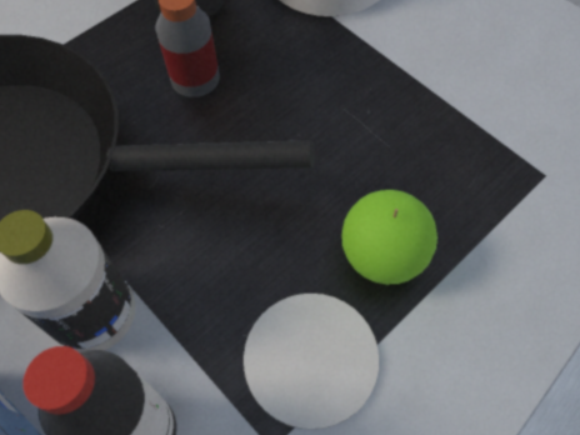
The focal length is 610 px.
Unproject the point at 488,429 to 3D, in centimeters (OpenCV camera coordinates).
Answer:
(14.4, 15.4, 44.1)

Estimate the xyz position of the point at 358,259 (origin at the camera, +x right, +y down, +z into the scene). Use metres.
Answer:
(0.052, 0.032, 0.458)

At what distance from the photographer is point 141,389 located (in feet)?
1.164

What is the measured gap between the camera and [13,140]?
1.851 feet

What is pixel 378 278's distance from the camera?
46.0 centimetres

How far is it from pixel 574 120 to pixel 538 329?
21.6cm

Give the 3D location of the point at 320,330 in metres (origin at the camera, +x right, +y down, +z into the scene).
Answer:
(0.024, 0.088, 0.474)

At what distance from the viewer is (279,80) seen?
0.597 metres

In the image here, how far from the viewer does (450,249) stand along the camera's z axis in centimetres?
50.8

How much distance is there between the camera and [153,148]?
0.500 metres

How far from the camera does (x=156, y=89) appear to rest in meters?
0.594

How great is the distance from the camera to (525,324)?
477 millimetres

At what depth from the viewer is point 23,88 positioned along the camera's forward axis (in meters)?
0.593

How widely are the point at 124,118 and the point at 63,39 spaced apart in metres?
0.128
